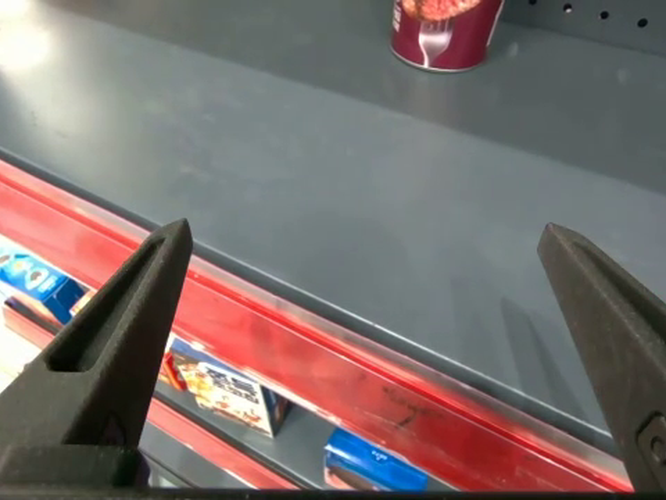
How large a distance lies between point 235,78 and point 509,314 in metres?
0.233

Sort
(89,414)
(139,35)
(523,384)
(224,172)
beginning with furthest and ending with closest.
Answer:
1. (139,35)
2. (224,172)
3. (523,384)
4. (89,414)

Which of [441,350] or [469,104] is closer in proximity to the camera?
[441,350]

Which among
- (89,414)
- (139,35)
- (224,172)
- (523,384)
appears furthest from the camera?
(139,35)

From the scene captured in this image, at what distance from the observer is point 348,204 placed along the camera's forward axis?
0.758 feet

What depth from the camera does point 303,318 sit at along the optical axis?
0.192m

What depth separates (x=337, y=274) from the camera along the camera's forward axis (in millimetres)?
204

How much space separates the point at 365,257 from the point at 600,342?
0.398ft

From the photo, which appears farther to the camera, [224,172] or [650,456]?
[224,172]

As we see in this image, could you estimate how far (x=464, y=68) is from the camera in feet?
1.042

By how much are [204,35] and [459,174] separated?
231 millimetres

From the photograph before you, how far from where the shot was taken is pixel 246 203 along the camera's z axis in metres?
0.232

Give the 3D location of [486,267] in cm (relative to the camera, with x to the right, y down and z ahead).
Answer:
(7.0, 0.8, 20.5)

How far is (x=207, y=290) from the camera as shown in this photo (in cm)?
20.4

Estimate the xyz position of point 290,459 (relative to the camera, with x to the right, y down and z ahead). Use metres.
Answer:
(-0.048, 0.238, 0.515)

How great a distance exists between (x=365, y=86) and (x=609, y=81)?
6.69 inches

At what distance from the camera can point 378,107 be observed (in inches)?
11.25

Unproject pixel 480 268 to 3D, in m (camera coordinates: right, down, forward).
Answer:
(0.067, 0.008, 0.204)

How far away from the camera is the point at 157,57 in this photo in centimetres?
32.6

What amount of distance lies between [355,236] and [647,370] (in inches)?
5.78

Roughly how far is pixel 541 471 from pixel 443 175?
0.483 ft

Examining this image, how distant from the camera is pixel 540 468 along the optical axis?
16.1 centimetres

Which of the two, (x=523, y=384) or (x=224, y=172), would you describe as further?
(x=224, y=172)
